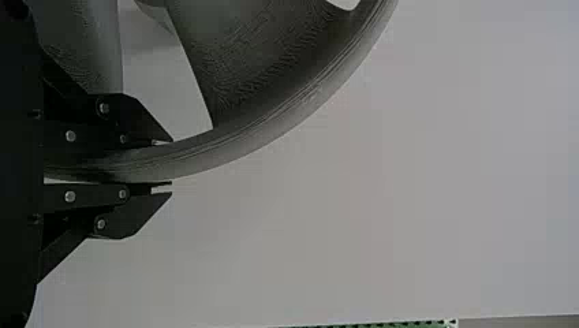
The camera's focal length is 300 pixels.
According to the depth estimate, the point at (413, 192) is 11.2 in from the camera.
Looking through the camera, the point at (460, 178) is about 11.4 in away.
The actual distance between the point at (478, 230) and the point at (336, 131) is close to 6.7 in.
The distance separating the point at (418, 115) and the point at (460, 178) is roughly 2.9 in.
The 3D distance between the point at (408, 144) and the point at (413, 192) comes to 1.8 in.
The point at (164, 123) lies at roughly 10.8 in from the camera.
